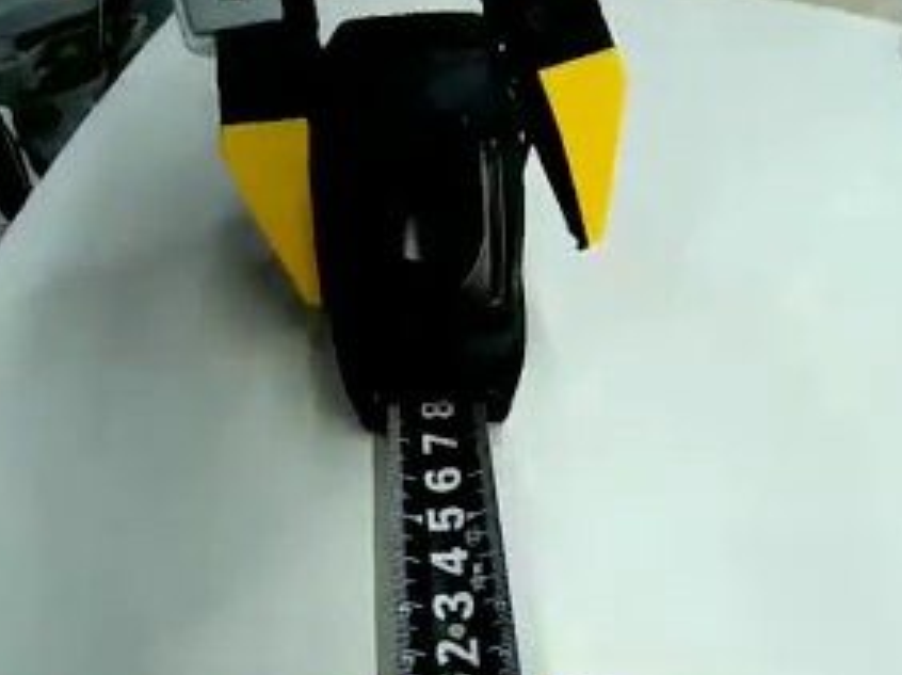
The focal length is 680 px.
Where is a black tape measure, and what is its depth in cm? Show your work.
Position in the image: (449, 593)
Opposite edges: (395, 590), (503, 576)
Span in the image = sqrt((503 - 395)^2 + (590 - 576)^2) = 109 px
Actual span ≈ 2.1 cm
Depth = focal length * actual span / span in the image = 680 * 2.1 / 109 = 13.1 cm
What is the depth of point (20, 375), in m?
0.187
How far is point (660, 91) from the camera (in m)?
0.311
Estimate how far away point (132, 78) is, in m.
0.349
